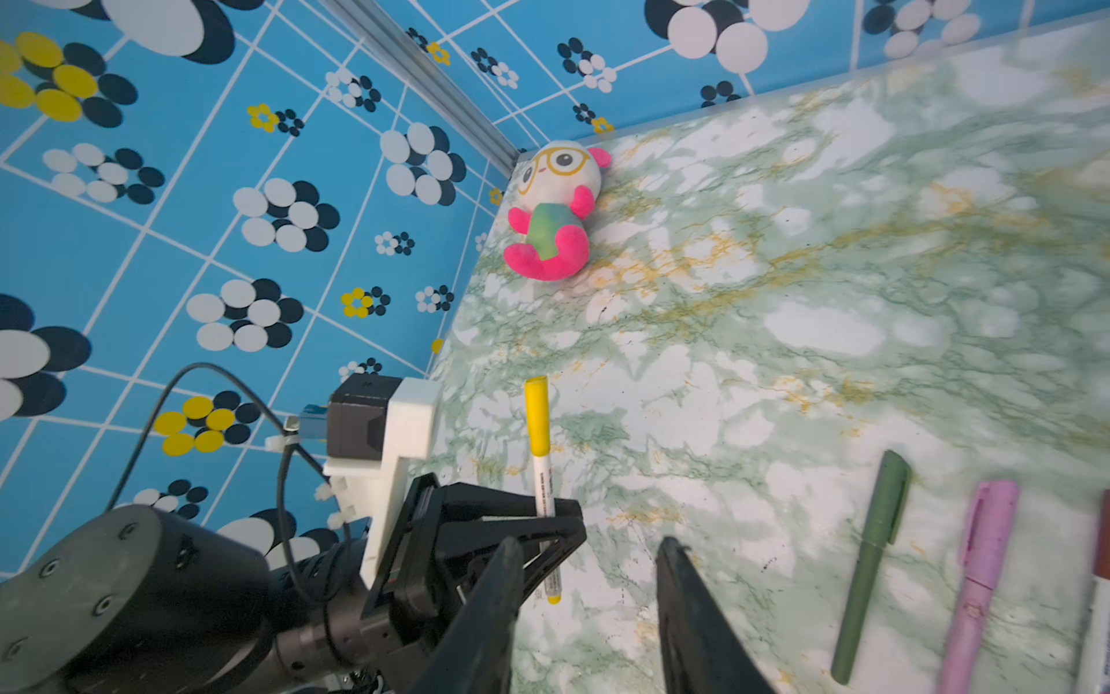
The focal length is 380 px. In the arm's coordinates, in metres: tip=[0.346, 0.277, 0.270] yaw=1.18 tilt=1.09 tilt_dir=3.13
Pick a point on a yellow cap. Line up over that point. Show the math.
Yellow cap: at (537, 413)
Where the gripper would land: (784, 560)
Offset right in the picture ≈ -0.071 m
Offset up in the picture ≈ 0.065 m
Picture right, in the arm's axes = (cos(yaw), sin(yaw)) = (cos(1.18), sin(1.18)) = (0.381, 0.925)
Picture up, in the arm's axes = (-sin(yaw), cos(yaw)) = (-0.925, 0.381)
Move = offset right · picture right + offset up · picture up = -0.071 · (0.381, 0.925) + 0.065 · (-0.925, 0.381) = (-0.087, -0.041) m
New position = tip + move = (0.346, 0.277) + (-0.087, -0.041) = (0.259, 0.236) m
Distance to move = √((-0.087)² + (-0.041)²) = 0.096 m
Lined up before moving (within 0.02 m)? 0.096 ≥ 0.02, so no
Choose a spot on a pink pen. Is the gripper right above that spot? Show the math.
Pink pen: at (996, 497)
Where the gripper would land: (784, 560)
Offset right in the picture ≈ 0.124 m
Offset up in the picture ≈ 0.028 m
Picture right, in the arm's axes = (cos(yaw), sin(yaw)) = (cos(1.18), sin(1.18)) = (0.381, 0.925)
Picture up, in the arm's axes = (-sin(yaw), cos(yaw)) = (-0.925, 0.381)
Move = offset right · picture right + offset up · picture up = 0.124 · (0.381, 0.925) + 0.028 · (-0.925, 0.381) = (0.021, 0.125) m
New position = tip + move = (0.346, 0.277) + (0.021, 0.125) = (0.367, 0.402) m
Distance to move = √(0.021² + 0.125²) = 0.127 m
Lined up (within 0.02 m)? 0.127 ≥ 0.02, so no
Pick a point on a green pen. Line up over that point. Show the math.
Green pen: at (892, 485)
Where the gripper would land: (784, 560)
Offset right in the picture ≈ 0.077 m
Offset up in the picture ≈ 0.039 m
Picture right, in the arm's axes = (cos(yaw), sin(yaw)) = (cos(1.18), sin(1.18)) = (0.381, 0.925)
Picture up, in the arm's axes = (-sin(yaw), cos(yaw)) = (-0.925, 0.381)
Move = offset right · picture right + offset up · picture up = 0.077 · (0.381, 0.925) + 0.039 · (-0.925, 0.381) = (-0.007, 0.086) m
New position = tip + move = (0.346, 0.277) + (-0.007, 0.086) = (0.339, 0.363) m
Distance to move = √((-0.007)² + 0.086²) = 0.086 m
Lined up before moving (within 0.02 m)? 0.086 ≥ 0.02, so no
